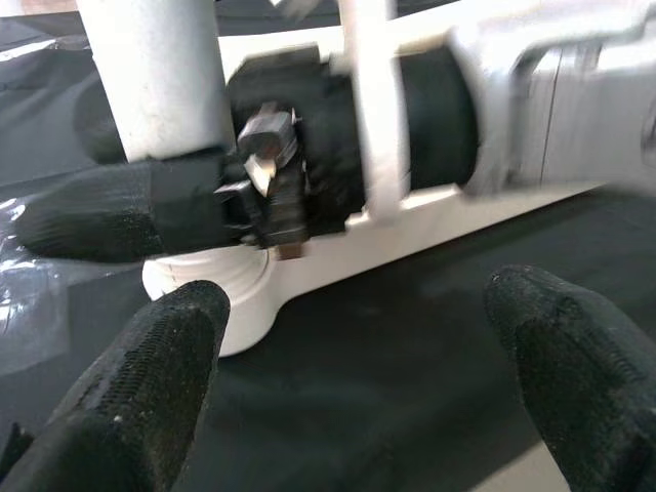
Would pixel (597, 101) be farther from the viewpoint than pixel (392, 397)? Answer yes or no. Answer: no
how far away is pixel (186, 301) from the camera in this shot
Use inches. Answer: 3.2 in
Distance of pixel (186, 301) relative to pixel (597, 101), in inches? Answer: 4.0 in
distance pixel (392, 397) and pixel (185, 54)
Use inches. Answer: 5.8 in
